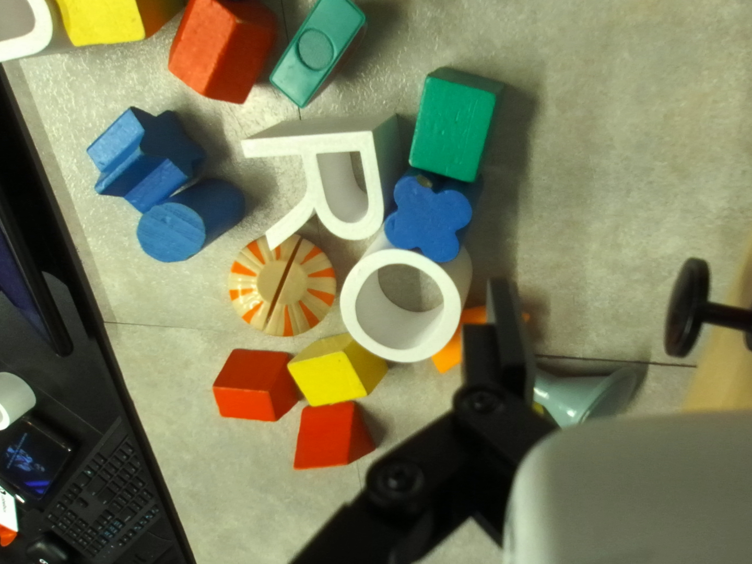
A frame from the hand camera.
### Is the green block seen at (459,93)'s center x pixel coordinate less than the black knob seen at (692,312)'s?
Yes.

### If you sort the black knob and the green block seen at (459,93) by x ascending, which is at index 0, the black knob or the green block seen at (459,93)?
The green block.

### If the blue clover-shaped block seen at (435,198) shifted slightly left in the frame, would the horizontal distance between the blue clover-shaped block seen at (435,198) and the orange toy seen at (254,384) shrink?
Yes.

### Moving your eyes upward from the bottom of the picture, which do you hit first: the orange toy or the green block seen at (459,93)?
The orange toy.

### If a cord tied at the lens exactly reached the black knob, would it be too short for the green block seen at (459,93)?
Yes.

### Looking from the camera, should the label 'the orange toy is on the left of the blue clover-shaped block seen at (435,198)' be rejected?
No.

